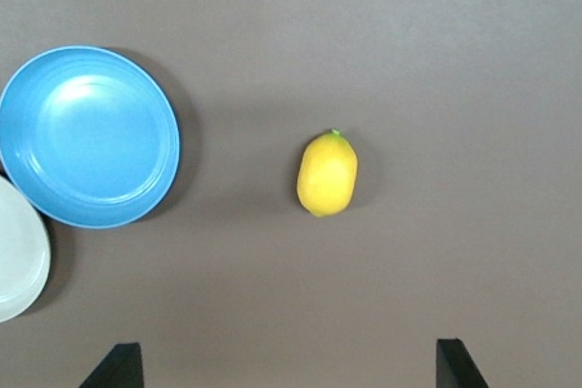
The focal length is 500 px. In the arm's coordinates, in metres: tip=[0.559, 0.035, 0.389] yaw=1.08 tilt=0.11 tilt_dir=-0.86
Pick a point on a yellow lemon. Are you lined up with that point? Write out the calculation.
Yellow lemon: pixel (327, 173)
Going straight down, the gripper lands at: (322, 153)
Error right in the image: about 0.005 m
Error up in the image: about -0.018 m
Image right, in the arm's axes = (cos(yaw), sin(yaw)) = (cos(1.08), sin(1.08)) = (0.471, 0.882)
Image up, in the arm's axes = (-sin(yaw), cos(yaw)) = (-0.882, 0.471)
Move = error right * image right + error up * image up = 0.005 * (0.471, 0.882) + (-0.018) * (-0.882, 0.471) = (0.018, -0.004) m
Target = tip + move = (0.559, 0.035) + (0.018, -0.004) = (0.577, 0.031) m
Length of the move = sqrt(0.018^2 + (-0.004)^2) = 0.018 m
Lined up (within 0.02 m)? 0.018 < 0.02, so yes
